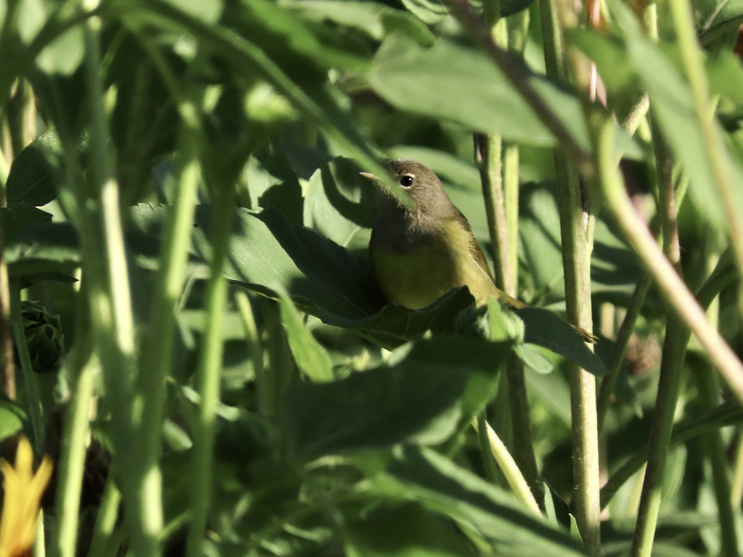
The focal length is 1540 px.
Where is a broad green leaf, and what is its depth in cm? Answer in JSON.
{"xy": [482, 88], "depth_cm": 64.3}
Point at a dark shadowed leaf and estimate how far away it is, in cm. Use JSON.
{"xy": [394, 400], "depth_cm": 67.3}
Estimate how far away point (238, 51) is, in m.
0.62
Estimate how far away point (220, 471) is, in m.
0.68
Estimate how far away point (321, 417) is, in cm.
67.0
